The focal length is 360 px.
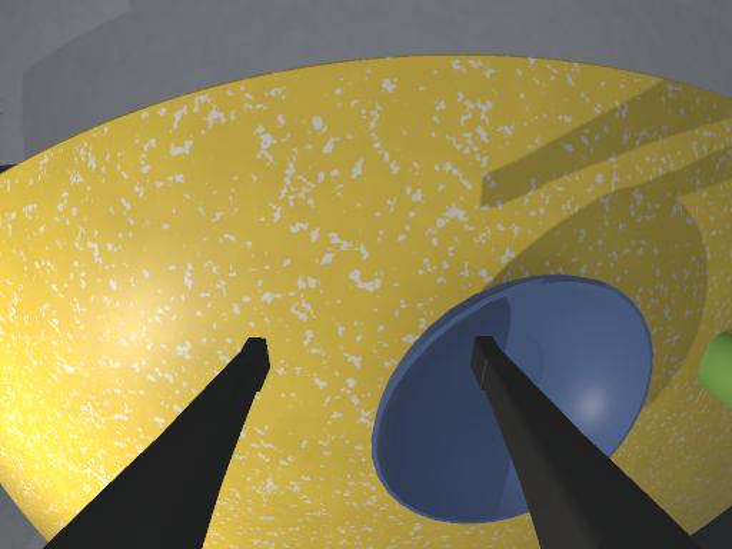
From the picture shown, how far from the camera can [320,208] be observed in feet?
0.698

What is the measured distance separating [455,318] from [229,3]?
3.858 feet

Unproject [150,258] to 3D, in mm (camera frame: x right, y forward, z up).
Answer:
(-149, 218, 11)

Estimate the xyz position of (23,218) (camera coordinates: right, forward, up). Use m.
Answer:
(-0.292, 0.203, 0.048)

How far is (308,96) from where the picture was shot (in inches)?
7.61

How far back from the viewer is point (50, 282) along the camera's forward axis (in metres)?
0.220

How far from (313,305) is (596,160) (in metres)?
0.221

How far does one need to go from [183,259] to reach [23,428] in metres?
0.368

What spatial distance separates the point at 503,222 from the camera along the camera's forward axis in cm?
21.8

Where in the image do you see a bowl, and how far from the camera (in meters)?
(455, 419), 0.254 meters

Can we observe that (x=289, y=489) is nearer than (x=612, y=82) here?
No

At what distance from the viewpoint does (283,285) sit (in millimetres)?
226

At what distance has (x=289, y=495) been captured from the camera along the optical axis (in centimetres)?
28.3

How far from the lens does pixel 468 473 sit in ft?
0.794

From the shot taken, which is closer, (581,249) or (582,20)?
(581,249)

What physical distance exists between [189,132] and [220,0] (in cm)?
104.0

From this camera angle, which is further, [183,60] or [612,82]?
[183,60]

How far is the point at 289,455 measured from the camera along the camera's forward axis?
0.268m
